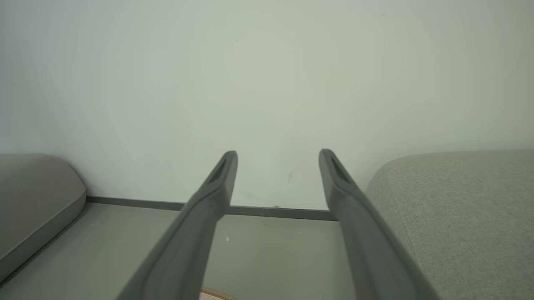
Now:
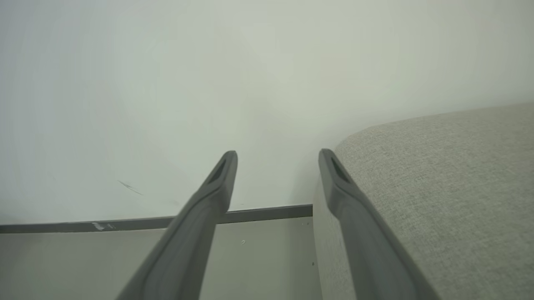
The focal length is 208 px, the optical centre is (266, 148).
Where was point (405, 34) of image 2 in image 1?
[439, 95]
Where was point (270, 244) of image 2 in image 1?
[319, 239]
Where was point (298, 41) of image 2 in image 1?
[362, 94]
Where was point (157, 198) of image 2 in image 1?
[237, 191]
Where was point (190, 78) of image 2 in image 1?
[284, 111]
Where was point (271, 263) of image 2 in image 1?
[320, 252]
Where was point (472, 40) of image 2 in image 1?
[492, 101]
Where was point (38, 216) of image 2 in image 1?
[144, 194]
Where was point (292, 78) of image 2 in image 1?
[354, 117]
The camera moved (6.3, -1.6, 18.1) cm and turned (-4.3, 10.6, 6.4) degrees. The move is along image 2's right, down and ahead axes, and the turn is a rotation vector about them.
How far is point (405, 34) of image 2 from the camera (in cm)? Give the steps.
Match in image 1: (439, 95)
Lens distortion: small
Corrected for the turn = (439, 95) rotated by (4.3, -10.6, -6.4) degrees = (378, 70)
Shift in y = 70 - 34 = 36 px
Pixels from centre = 70 - 148 = -78 px
Depth = (focal length * move down - pixels from centre * move ahead) / shift = (208 * (-1.6) - (-78) * 18.1) / 36 = (-332.8 - (-1411.8)) / 36 = 1079 / 36 = 30.0 cm
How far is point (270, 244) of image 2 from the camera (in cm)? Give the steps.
Match in image 1: (319, 239)
Lens distortion: small
Corrected for the turn = (319, 239) rotated by (4.3, -10.6, -6.4) degrees = (287, 214)
Shift in y = 214 - 244 = -30 px
Pixels from centre = 214 - 148 = 66 px
Depth = (focal length * move down - pixels from centre * move ahead) / shift = (208 * (-1.6) - 66 * 18.1) / (-30) = (-332.8 - 1194.6) / (-30) = -1527.4 / (-30) = 50.9 cm
